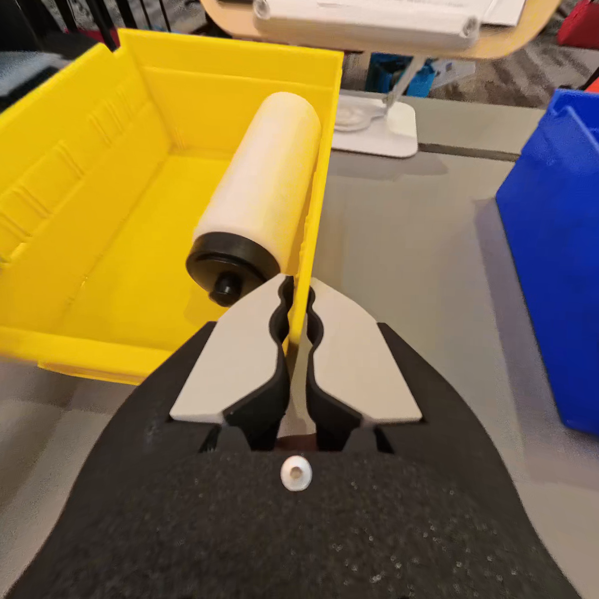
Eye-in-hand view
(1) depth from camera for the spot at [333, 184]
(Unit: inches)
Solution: It's 12.5 inches away.
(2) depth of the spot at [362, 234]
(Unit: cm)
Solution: Depth: 27.5 centimetres.
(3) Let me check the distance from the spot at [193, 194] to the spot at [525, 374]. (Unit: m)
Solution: Just about 0.355 metres.
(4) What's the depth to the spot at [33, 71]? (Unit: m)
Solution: It's roughly 0.402 metres from the lens.
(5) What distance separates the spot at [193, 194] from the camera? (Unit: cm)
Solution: 28.0 centimetres.
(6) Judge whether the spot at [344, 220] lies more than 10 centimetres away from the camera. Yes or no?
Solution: yes
